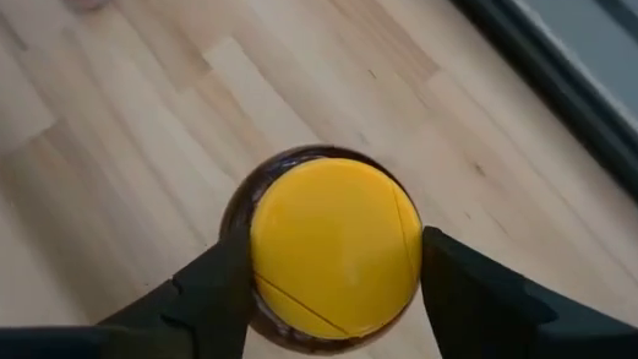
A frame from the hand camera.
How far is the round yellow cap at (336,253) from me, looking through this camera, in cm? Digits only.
10.1
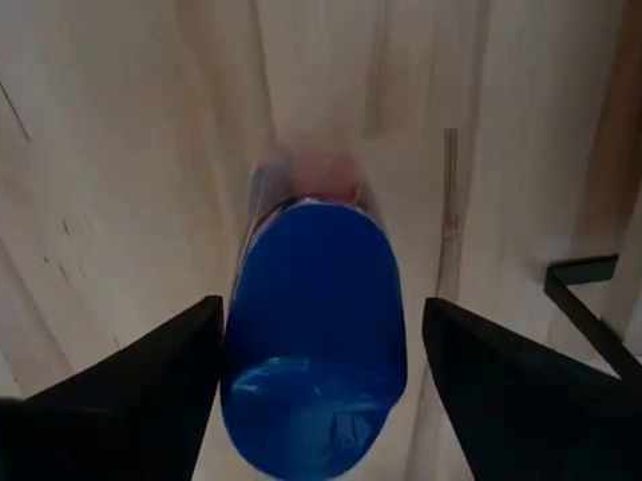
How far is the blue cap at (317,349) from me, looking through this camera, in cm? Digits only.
8.4
